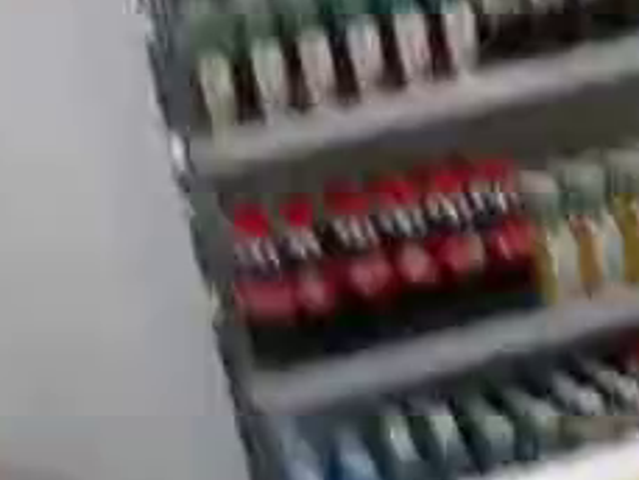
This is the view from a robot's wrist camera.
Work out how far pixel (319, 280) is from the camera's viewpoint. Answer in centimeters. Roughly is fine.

Looks like 133 cm.

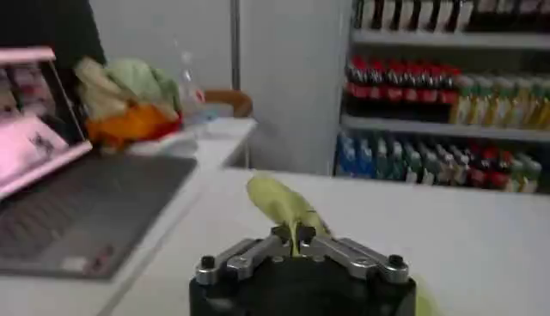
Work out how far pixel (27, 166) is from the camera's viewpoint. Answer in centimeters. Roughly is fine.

Looks like 51 cm.

